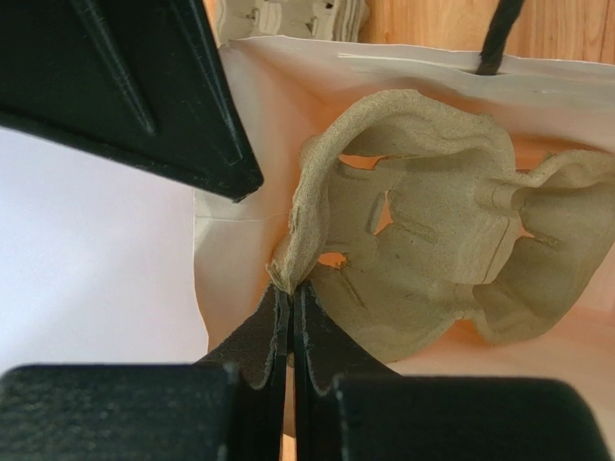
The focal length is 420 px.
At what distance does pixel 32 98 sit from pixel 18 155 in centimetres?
61.1

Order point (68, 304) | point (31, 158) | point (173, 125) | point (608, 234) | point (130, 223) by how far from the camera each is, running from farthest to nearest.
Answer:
point (130, 223)
point (68, 304)
point (31, 158)
point (608, 234)
point (173, 125)

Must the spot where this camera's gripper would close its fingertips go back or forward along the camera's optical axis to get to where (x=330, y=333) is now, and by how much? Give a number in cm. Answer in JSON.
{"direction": "back", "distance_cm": 5.6}

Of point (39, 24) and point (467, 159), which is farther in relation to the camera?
point (467, 159)

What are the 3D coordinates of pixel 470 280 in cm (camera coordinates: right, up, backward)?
(6.3, -1.9, -16.2)

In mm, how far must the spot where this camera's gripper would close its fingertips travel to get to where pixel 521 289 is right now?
108

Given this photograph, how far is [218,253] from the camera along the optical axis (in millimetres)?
147

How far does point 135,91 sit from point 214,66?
0.073ft

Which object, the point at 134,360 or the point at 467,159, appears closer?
the point at 467,159

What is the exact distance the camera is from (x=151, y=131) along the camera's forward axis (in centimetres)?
10.9

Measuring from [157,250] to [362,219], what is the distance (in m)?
0.659

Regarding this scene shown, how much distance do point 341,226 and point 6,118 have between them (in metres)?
0.109

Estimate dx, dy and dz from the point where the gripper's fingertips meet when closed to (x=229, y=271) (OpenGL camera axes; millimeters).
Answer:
(-23, 5, -3)

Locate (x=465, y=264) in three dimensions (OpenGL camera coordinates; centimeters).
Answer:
(6.0, -1.3, -15.9)

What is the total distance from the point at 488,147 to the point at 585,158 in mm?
42

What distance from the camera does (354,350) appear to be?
0.084 m

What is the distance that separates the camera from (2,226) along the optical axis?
579 millimetres

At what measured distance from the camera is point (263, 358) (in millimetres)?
77

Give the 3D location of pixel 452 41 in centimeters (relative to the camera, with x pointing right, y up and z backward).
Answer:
(13.7, 17.9, -39.7)

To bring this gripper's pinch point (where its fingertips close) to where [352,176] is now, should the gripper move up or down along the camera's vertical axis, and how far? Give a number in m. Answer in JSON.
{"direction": "up", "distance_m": 0.040}

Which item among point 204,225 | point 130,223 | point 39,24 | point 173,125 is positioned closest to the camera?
point 39,24

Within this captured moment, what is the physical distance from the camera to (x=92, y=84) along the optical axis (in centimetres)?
9.9

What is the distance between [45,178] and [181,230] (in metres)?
0.244

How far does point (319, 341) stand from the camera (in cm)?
8.8

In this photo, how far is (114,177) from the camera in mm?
685

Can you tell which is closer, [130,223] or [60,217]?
[60,217]

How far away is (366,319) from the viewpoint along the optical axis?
0.153 metres
